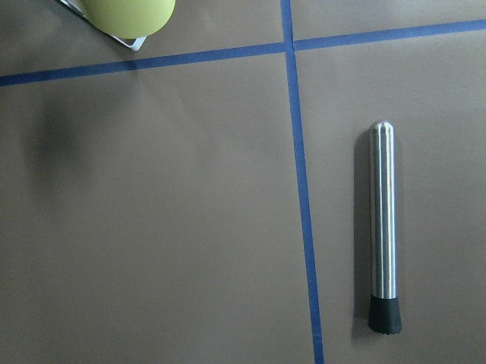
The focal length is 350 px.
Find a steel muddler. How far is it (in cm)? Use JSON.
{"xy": [382, 228], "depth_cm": 34.6}
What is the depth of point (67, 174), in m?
0.363
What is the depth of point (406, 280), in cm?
36.6
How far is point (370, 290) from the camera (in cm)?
36.6
